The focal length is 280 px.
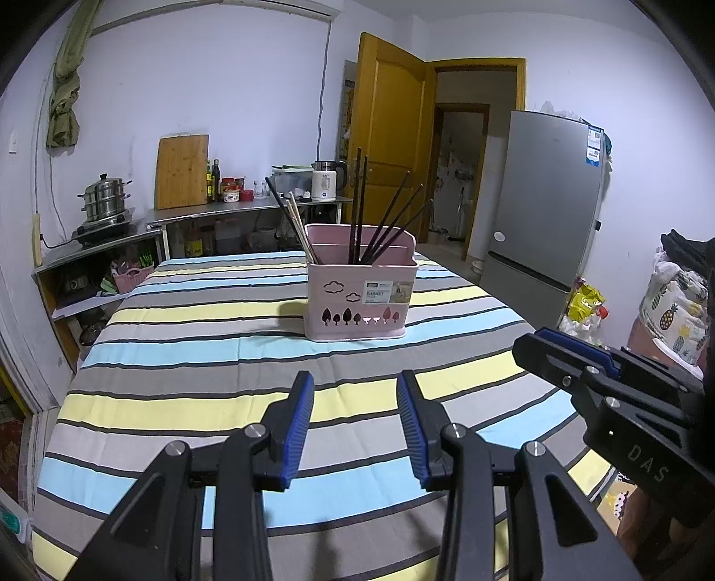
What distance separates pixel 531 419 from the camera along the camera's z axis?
26.0 centimetres

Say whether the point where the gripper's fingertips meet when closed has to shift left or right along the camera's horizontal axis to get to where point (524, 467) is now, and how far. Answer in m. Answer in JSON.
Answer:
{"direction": "right", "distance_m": 0.048}

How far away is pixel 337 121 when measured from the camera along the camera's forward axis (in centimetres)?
171.1

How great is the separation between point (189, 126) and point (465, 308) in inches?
67.55

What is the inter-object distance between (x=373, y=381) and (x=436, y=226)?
384.6cm

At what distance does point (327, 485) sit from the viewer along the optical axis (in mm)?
195

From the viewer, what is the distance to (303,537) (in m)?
0.15

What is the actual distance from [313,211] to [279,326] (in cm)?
164.5

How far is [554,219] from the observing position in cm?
94.2

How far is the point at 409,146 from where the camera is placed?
180.5 cm

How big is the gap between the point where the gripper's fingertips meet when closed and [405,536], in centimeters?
15.0

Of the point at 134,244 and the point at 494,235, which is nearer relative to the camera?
the point at 134,244

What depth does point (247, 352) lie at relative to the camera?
32.9 cm

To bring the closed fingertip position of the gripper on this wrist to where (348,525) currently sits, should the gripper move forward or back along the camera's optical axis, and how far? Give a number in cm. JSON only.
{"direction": "forward", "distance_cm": 3.3}

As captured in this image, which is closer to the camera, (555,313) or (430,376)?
(430,376)

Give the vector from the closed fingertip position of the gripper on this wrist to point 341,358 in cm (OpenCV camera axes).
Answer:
(-1.6, 2.9, 21.0)

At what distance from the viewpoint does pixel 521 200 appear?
1044mm

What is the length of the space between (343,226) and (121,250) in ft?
3.93

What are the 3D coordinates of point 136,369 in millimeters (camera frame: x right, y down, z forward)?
(-278, 80, 264)

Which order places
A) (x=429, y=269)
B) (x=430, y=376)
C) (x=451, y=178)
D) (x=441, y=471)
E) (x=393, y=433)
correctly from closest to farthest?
(x=441, y=471) → (x=393, y=433) → (x=430, y=376) → (x=429, y=269) → (x=451, y=178)

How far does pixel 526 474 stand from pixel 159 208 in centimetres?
175.4

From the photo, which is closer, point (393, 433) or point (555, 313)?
point (393, 433)

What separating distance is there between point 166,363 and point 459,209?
429.5 centimetres

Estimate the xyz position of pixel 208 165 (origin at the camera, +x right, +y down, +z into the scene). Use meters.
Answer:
(-0.866, -0.847, 1.314)

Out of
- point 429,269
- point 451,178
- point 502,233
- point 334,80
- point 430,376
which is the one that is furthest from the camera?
point 451,178

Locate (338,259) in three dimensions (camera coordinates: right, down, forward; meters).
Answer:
(-0.020, -0.065, 0.368)

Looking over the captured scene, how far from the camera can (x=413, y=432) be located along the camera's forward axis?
0.09 metres
